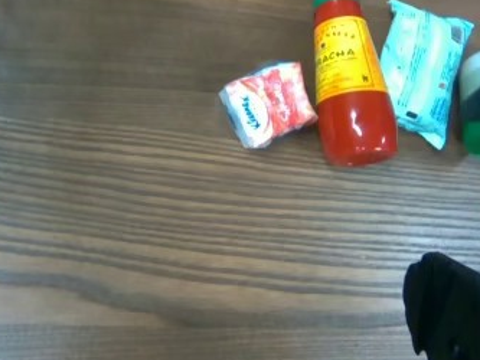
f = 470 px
If you tore the picture into two strips with a vertical tear separating the package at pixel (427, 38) from the bottle at pixel (353, 98), which strip would the bottle at pixel (353, 98) be on, the right or left strip?
Answer: Left
If a person has spotted the bottle at pixel (353, 98), is looking rightward in the picture the right advice for finding the package?
Answer: Yes
A curtain is lowered over the photo from its top edge. Which of the bottle at pixel (353, 98) or the package gets covered first?
Answer: The package
A horizontal line sweeps down the photo from the top edge. Which of the package or the bottle at pixel (353, 98) does it touch first?
Answer: The package
